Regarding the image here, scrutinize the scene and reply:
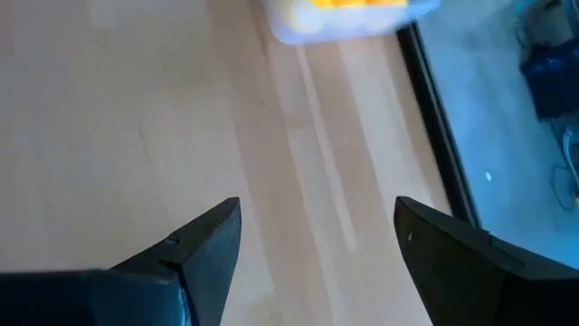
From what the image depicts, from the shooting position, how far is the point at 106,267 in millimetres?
199

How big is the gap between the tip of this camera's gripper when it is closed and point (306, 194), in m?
0.167

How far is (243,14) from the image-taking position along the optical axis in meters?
0.285

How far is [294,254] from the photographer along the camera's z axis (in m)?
0.259

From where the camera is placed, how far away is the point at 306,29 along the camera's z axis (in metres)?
0.290

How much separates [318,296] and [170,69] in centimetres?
23.3

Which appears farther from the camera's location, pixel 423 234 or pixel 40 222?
pixel 40 222

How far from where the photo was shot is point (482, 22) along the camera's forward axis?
2.194 m

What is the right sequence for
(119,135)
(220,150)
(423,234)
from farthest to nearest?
(220,150), (119,135), (423,234)

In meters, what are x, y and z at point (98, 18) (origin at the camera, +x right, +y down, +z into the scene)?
(-0.149, -0.112, 0.228)

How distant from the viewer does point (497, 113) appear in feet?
6.654

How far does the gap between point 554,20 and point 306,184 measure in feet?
12.052

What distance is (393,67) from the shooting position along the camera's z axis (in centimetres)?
36.1

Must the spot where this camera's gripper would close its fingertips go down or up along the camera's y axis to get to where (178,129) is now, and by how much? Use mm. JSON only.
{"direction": "up", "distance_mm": 44}

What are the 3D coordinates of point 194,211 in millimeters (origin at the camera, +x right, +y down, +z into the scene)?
(-74, 39, 230)

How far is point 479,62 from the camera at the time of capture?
2.062m

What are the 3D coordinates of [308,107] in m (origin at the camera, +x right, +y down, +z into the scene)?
(0.020, -0.055, 0.296)

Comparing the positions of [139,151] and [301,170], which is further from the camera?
[301,170]

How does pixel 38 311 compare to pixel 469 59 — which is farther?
pixel 469 59

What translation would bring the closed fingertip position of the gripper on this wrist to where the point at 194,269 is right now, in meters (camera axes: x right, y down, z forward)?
(-0.032, 0.006, -0.042)

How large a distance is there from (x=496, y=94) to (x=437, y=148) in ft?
7.193

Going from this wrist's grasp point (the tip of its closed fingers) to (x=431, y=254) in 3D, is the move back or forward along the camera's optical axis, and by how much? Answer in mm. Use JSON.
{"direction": "back", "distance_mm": 27}

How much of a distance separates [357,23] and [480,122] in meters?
2.004

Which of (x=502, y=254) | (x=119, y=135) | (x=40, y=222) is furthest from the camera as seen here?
(x=119, y=135)

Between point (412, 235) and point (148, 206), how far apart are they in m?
0.189

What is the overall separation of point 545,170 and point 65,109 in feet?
9.286

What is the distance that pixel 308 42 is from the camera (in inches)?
12.31
